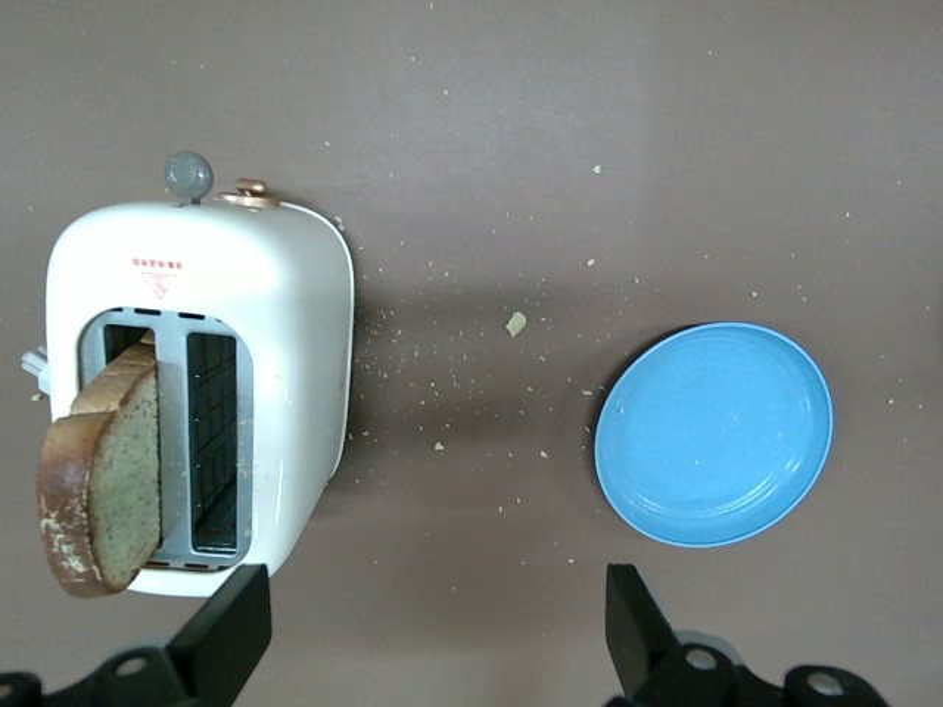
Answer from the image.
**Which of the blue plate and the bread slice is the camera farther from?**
The blue plate sits farther back.

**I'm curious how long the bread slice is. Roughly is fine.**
Around 10 cm, longest side.

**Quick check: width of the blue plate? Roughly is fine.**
It measures about 20 cm.

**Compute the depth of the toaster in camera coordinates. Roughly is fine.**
It's roughly 28 cm from the lens.

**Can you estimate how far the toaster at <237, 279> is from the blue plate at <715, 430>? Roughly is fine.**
Around 39 cm, point to point.

